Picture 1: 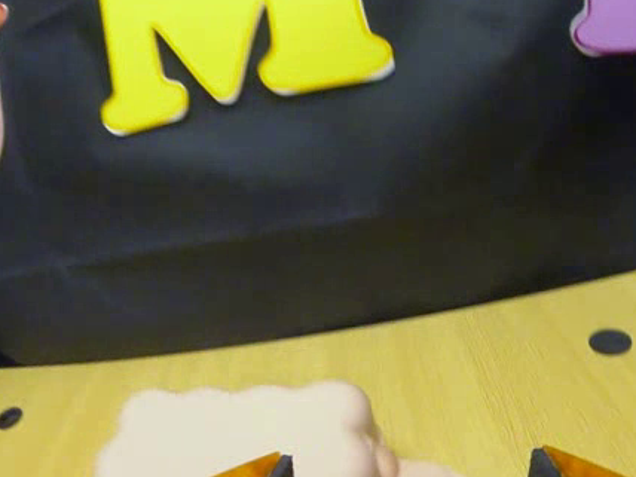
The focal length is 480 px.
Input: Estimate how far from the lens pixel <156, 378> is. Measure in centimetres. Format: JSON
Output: {"estimate_cm": 59.6}
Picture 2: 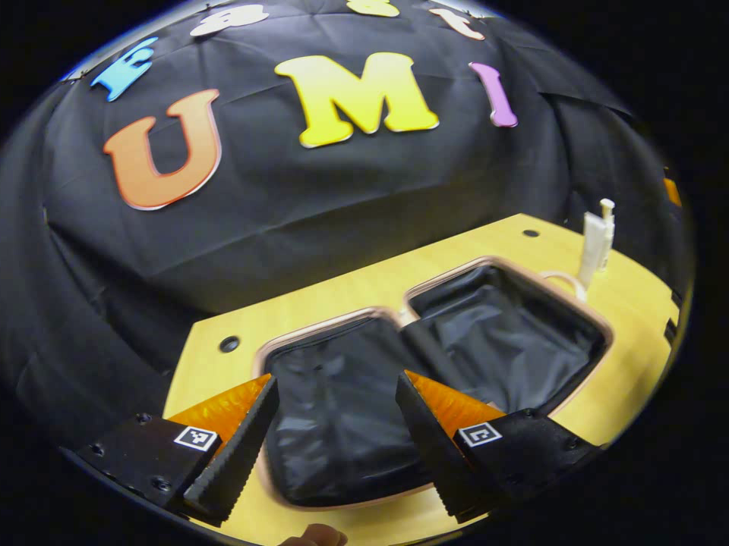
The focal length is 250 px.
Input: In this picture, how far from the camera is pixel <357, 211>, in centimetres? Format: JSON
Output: {"estimate_cm": 52.9}
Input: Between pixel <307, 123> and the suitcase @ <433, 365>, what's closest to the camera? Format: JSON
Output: {"estimate": "suitcase @ <433, 365>"}
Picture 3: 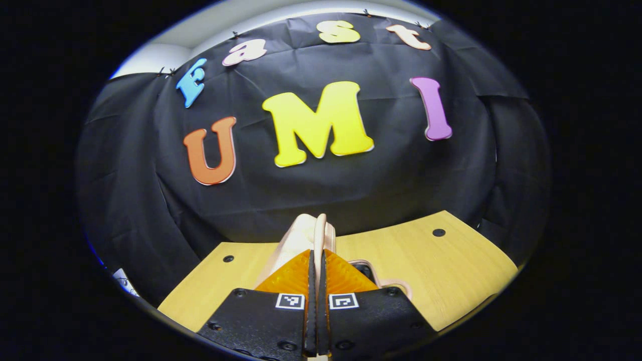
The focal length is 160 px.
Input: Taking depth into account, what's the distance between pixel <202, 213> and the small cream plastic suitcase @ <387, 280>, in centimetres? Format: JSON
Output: {"estimate_cm": 78.1}
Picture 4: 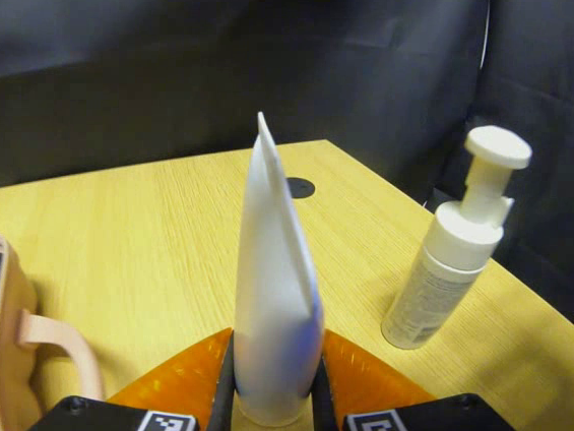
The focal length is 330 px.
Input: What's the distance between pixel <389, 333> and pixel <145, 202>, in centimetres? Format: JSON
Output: {"estimate_cm": 30.6}
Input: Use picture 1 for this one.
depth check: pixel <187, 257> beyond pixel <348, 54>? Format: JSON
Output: {"estimate": true}
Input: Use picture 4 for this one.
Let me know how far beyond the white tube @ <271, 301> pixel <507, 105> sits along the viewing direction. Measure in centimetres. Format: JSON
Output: {"estimate_cm": 45.7}
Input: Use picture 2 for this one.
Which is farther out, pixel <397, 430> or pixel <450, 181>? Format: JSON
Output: {"estimate": "pixel <450, 181>"}
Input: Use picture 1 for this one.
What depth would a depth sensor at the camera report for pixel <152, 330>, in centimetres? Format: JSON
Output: {"estimate_cm": 62.8}
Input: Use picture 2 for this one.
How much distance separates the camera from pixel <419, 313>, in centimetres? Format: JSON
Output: {"estimate_cm": 37.5}
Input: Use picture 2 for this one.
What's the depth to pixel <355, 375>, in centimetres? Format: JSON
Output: {"estimate_cm": 27.5}
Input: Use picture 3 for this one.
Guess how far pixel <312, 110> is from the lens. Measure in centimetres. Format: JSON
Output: {"estimate_cm": 48.5}
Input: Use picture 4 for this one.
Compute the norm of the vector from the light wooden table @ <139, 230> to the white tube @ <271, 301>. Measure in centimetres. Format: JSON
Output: {"estimate_cm": 27.8}
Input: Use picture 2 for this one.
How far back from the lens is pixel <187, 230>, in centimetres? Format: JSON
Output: {"estimate_cm": 41.7}
